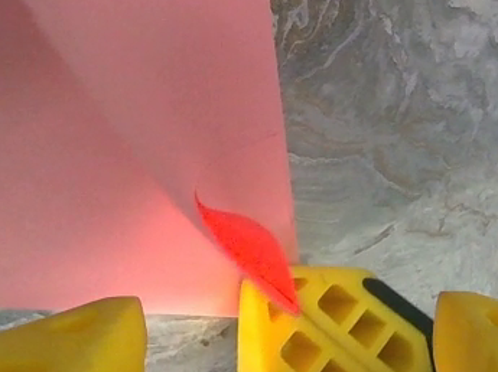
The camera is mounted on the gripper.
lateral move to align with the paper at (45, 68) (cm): left: 5.3
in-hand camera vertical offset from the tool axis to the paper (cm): up: 2.7
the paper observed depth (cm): 12.4
